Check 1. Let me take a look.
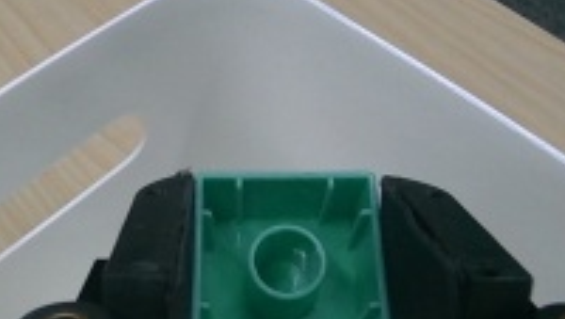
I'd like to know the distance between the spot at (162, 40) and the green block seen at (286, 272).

~107 millimeters

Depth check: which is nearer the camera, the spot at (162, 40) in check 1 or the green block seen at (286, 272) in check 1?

the green block seen at (286, 272) in check 1

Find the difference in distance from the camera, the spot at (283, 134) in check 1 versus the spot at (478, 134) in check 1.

~60 millimeters

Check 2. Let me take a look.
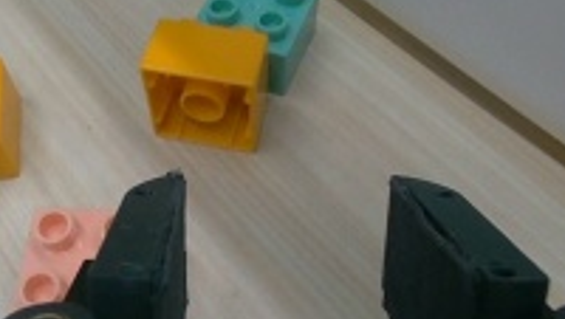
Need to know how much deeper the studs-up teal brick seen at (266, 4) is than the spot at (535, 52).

~26 millimeters

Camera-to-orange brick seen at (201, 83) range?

~167 millimeters

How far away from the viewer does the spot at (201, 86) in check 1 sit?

~216 millimeters

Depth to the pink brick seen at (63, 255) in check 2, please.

~143 millimeters

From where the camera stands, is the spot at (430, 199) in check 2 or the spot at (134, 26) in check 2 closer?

the spot at (430, 199) in check 2

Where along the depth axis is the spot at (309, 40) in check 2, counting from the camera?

~209 millimeters

